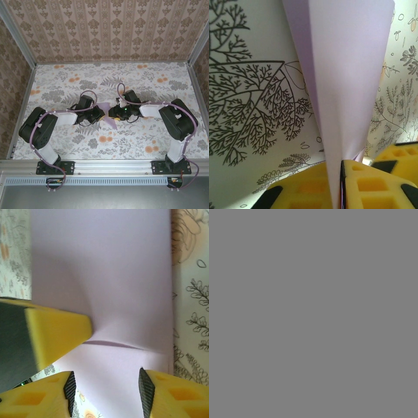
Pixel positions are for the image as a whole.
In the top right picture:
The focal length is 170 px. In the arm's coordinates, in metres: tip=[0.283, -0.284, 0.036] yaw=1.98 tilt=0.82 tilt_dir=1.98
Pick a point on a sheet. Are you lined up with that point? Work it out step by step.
Sheet: pixel (345, 74)
Where the gripper would land if lowered straight down: (317, 150)
Offset right in the picture ≈ 0.020 m
Offset up in the picture ≈ 0.046 m
Picture right, in the arm's axes = (cos(yaw), sin(yaw)) = (cos(1.98), sin(1.98)) = (-0.398, 0.917)
Picture up, in the arm's axes = (-sin(yaw), cos(yaw)) = (-0.917, -0.398)
Move = offset right × picture right + offset up × picture up = 0.020 × (-0.398, 0.917) + 0.046 × (-0.917, -0.398) = (-0.050, 0.000) m
New position = tip + move = (0.283, -0.284) + (-0.050, 0.000) = (0.233, -0.284) m
Length of the move = √((-0.050)² + 0.000²) = 0.050 m
Lined up (within 0.02 m)? 0.050 ≥ 0.02, so no
